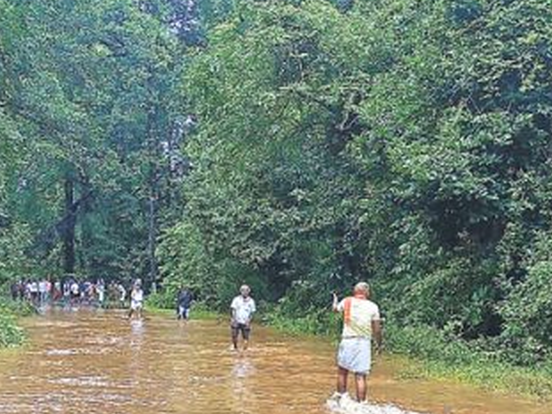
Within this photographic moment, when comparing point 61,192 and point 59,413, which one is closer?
point 59,413

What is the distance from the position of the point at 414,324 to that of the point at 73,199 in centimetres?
4169

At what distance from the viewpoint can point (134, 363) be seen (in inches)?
725

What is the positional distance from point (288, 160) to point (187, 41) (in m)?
29.4

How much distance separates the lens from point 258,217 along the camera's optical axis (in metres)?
33.1

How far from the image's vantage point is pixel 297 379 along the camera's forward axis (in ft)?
52.2

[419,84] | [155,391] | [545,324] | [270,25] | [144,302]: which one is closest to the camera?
[155,391]

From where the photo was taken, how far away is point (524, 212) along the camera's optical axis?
20.5 m

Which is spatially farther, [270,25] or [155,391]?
[270,25]

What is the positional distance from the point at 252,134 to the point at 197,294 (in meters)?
18.0

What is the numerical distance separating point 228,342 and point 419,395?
1139 centimetres

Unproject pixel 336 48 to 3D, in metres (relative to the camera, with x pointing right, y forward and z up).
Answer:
(1.63, 26.18, 4.27)

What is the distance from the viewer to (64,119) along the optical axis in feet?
132

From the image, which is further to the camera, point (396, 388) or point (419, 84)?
point (419, 84)

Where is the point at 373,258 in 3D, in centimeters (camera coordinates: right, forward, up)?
(266, 2644, -140)

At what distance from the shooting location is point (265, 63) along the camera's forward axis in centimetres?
2642

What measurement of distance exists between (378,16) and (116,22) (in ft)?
98.0

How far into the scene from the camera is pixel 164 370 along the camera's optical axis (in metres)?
17.1

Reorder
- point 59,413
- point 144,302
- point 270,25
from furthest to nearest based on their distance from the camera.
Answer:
point 144,302
point 270,25
point 59,413

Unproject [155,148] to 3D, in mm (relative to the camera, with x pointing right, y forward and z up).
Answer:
(-6889, 55477, 3347)

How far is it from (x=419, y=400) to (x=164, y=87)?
1669 inches

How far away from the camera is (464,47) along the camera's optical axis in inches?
829

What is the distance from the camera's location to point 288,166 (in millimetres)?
30777
